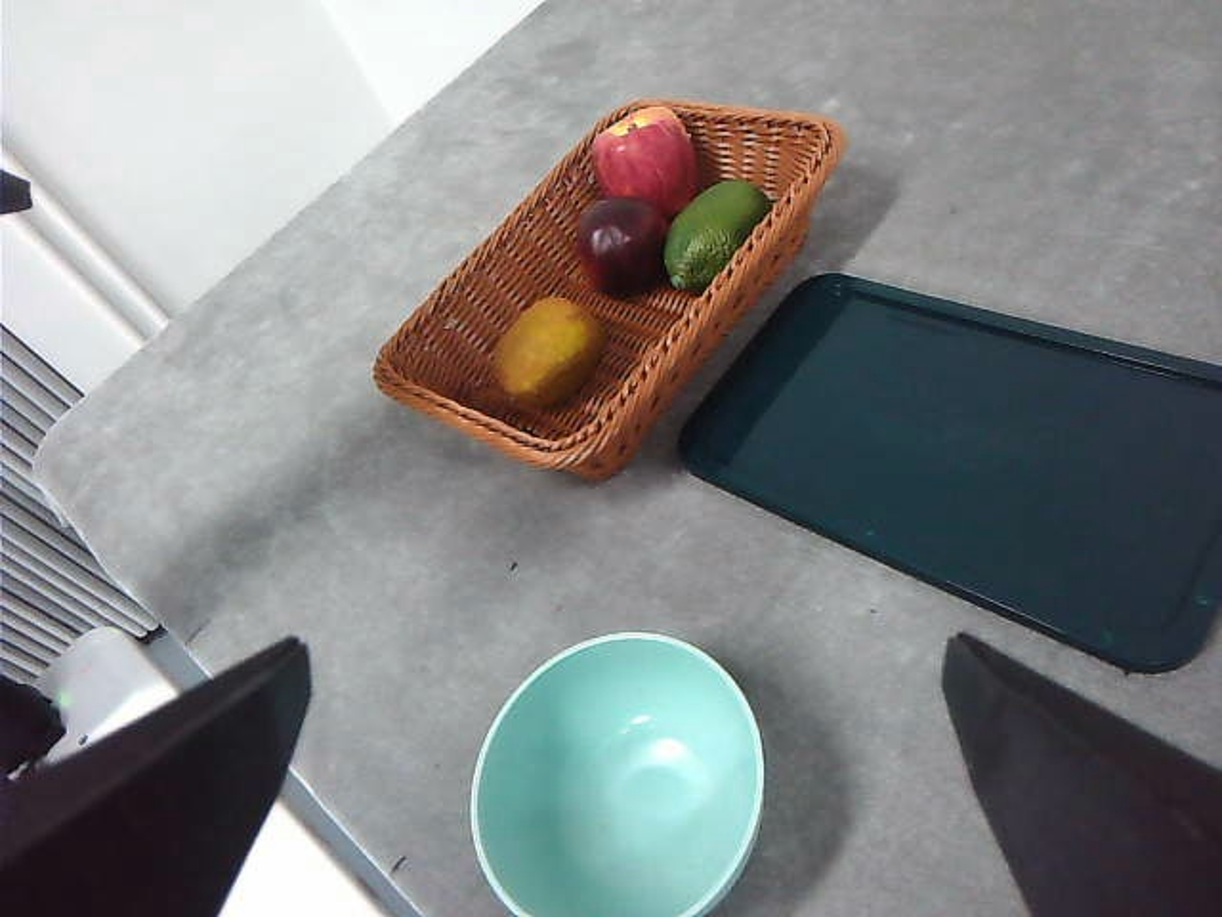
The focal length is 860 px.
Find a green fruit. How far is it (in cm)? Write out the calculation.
Location: (716, 230)
Edges: (669, 277), (750, 183)
Apparent span = sqrt((750 - 669)^2 + (277 - 183)^2) = 124 px
True span: about 7.5 cm
Depth = focal length * true span / apparent span = 860 * 7.5 / 124 = 52.0 cm
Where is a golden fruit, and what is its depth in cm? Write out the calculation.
Location: (550, 348)
Edges: (510, 396), (586, 310)
Apparent span = sqrt((586 - 510)^2 + (396 - 310)^2) = 115 px
True span: about 6.9 cm
Depth = focal length * true span / apparent span = 860 * 6.9 / 115 = 51.6 cm
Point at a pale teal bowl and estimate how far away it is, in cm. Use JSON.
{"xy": [615, 776], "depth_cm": 38.7}
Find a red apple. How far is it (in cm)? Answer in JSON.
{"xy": [648, 157], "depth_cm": 55.9}
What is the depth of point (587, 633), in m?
0.445
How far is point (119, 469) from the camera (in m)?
0.664
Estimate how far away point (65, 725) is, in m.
0.517
